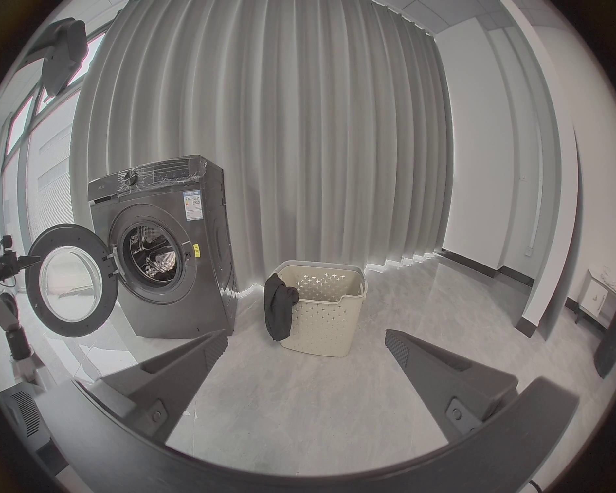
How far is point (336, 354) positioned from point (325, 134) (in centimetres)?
123.6

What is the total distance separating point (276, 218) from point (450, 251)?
6.615 ft

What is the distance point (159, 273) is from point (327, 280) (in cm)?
86.4

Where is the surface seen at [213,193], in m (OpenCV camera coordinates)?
(-0.424, -0.238, 0.685)

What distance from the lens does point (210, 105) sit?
766 mm

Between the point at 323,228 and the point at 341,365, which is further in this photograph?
the point at 323,228

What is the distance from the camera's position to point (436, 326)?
77.1 centimetres

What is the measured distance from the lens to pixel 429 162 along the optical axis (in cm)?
132.6

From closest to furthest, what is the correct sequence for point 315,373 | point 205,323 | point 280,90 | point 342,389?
point 342,389
point 315,373
point 205,323
point 280,90

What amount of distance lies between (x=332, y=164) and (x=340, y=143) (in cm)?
16.4

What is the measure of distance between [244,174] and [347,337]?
1051 millimetres

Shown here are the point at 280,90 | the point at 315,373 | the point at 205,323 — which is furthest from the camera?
the point at 280,90

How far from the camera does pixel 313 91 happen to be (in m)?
0.872

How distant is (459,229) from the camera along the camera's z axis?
1.542 metres

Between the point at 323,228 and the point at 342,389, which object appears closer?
the point at 342,389

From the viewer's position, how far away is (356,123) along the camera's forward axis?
1.017 meters

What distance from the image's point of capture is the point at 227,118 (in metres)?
0.786

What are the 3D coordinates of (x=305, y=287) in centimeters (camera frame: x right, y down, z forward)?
(-1.2, 20.7, 85.2)

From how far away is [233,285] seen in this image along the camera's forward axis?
3.176 ft

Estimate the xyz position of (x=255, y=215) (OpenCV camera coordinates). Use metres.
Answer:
(-0.333, -0.198, 1.050)

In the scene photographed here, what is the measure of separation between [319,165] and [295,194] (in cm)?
25.2

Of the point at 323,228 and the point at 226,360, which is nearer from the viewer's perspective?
the point at 226,360

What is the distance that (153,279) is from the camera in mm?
637
